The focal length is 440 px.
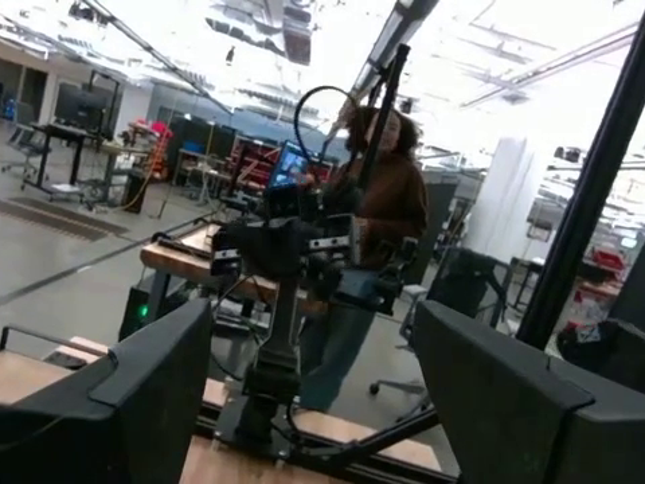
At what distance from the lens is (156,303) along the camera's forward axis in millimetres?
1795

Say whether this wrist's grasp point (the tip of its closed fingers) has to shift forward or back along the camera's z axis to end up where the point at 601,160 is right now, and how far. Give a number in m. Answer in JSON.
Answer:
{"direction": "forward", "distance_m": 0.514}

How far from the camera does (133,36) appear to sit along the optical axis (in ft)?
16.045

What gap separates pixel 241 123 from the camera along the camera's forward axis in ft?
17.498

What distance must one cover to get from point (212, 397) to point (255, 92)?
494.0cm

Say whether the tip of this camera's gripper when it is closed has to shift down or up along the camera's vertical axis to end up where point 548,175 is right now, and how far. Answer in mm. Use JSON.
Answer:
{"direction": "up", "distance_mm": 720}

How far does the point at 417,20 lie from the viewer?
2.491 m

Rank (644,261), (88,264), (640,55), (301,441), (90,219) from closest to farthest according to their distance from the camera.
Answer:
1. (640,55)
2. (301,441)
3. (644,261)
4. (88,264)
5. (90,219)

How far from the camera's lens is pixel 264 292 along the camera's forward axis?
1638 millimetres

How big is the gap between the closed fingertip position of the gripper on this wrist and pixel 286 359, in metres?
0.593

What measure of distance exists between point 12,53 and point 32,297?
13.080 ft

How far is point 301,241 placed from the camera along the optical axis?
543mm

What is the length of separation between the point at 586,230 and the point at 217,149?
514.0 centimetres

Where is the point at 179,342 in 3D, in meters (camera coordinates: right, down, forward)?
(-0.026, 0.018, 0.077)

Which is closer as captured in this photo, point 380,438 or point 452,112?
point 380,438

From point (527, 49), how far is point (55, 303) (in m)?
4.398

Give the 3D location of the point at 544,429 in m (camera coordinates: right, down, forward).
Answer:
(0.032, 0.027, 0.065)

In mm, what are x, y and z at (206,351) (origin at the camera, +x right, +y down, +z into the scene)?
(-26, 25, 96)

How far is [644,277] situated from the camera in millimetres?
2888

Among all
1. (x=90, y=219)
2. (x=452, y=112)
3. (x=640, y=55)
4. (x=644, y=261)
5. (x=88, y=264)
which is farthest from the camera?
(x=452, y=112)

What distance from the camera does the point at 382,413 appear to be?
2720mm

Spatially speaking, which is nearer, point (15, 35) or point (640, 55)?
point (640, 55)

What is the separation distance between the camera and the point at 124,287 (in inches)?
129.52

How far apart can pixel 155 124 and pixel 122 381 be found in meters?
5.686

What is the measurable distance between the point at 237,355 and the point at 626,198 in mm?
4596

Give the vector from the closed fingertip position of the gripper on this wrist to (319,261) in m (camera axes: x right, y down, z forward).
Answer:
(-0.005, 0.004, 0.424)

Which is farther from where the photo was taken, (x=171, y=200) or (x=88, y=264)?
(x=171, y=200)
